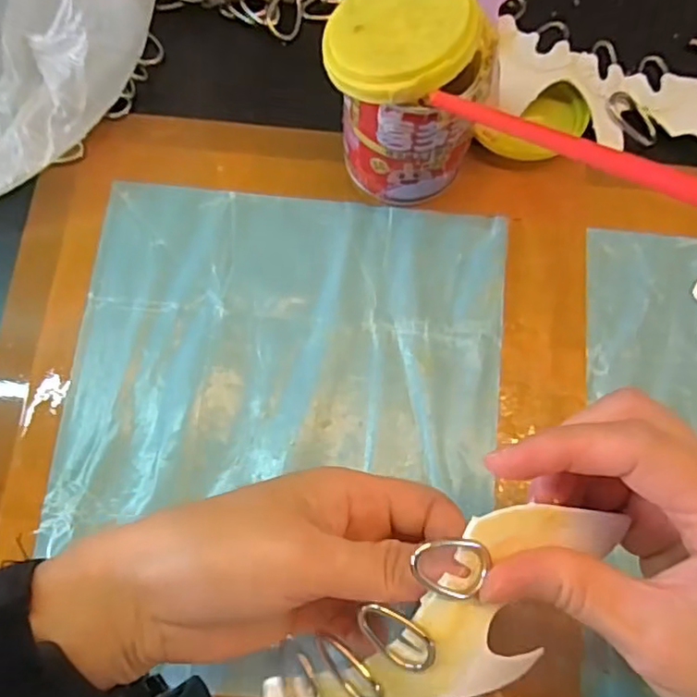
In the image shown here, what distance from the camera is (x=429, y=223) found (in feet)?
1.091

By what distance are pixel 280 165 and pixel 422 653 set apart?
0.844 feet

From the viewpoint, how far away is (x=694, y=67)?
1.185 feet

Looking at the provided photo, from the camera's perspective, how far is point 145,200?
0.339 metres

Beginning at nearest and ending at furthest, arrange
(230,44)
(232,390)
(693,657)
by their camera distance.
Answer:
1. (693,657)
2. (232,390)
3. (230,44)

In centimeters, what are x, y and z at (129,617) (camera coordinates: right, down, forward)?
(-7.0, 8.6, 18.4)

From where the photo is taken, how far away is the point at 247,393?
0.992ft

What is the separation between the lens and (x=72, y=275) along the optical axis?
0.324 metres

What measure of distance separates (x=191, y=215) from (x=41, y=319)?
0.095 m

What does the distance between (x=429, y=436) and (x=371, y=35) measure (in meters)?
0.176

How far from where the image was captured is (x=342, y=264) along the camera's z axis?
1.066 ft

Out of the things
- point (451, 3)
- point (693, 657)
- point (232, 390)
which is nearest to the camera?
point (693, 657)

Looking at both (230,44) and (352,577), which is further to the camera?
(230,44)

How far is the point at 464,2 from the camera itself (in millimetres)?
270

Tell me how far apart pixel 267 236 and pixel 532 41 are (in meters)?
0.177

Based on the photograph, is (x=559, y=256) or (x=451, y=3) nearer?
(x=451, y=3)

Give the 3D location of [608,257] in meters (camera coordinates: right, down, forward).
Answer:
(0.133, -0.045, 0.325)

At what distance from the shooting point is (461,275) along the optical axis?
0.323m

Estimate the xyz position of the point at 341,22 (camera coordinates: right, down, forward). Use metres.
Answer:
(-0.003, -0.138, 0.284)

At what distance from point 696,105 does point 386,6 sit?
0.182 meters

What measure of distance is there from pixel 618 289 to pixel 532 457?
0.177 meters

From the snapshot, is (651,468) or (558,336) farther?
(558,336)

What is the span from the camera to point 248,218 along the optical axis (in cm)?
33.4
